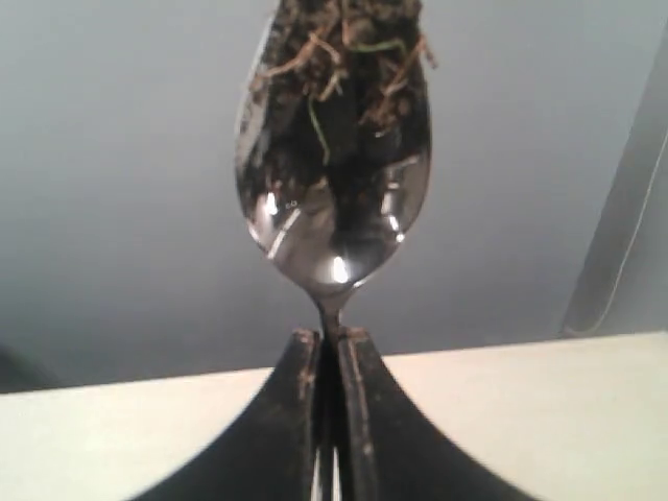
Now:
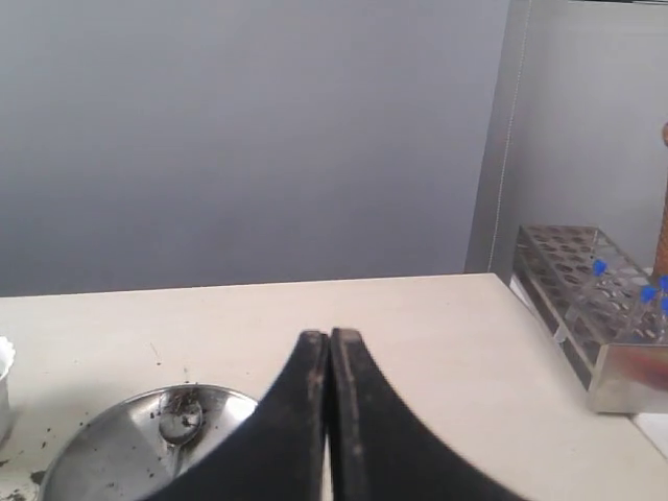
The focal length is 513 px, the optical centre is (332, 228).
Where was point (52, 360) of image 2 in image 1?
out of view
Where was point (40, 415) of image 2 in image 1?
out of view
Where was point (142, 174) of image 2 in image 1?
[183, 184]
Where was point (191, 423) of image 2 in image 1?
out of view
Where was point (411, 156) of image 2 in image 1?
[528, 142]
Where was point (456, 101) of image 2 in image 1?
[599, 67]
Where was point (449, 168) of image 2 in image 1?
[577, 154]
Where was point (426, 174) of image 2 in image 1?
[545, 164]
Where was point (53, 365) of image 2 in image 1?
out of view
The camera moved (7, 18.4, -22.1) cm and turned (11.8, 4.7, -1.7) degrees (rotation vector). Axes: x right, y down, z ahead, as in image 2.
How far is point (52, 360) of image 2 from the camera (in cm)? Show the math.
Same point in image 1: out of view, so can't triangulate
Depth by eye ~ 58.3 cm
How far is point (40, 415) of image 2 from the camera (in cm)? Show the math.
Same point in image 1: out of view, so can't triangulate
Depth by eye ~ 50.7 cm
